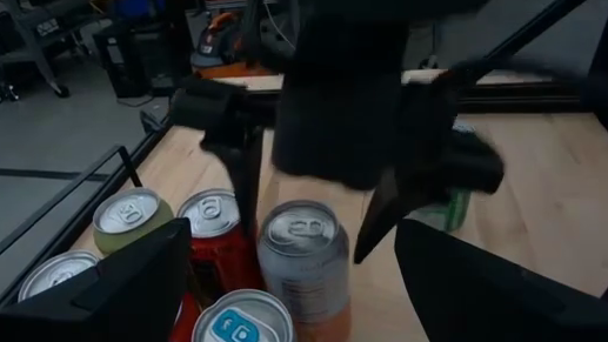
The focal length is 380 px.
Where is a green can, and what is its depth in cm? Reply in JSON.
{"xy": [133, 213], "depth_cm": 30.3}
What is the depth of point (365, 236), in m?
0.247
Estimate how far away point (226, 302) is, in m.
0.206
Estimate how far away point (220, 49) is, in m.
2.229
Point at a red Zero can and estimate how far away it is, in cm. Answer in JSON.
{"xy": [225, 263], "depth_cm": 27.8}
